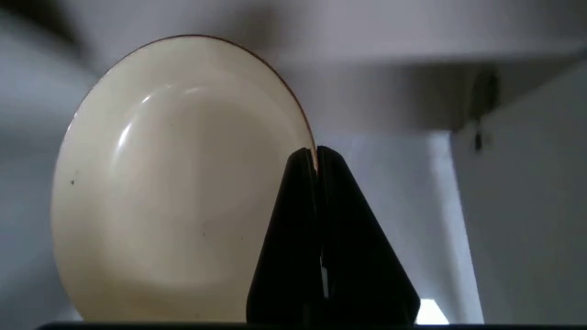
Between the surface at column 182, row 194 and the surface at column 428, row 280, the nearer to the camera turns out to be the surface at column 182, row 194.
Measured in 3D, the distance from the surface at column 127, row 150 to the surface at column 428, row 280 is 56.6 centimetres.
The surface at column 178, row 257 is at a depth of 14.8 centimetres.
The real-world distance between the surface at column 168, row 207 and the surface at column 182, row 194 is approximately 1.0 centimetres.
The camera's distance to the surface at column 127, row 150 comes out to 15.5 centimetres.
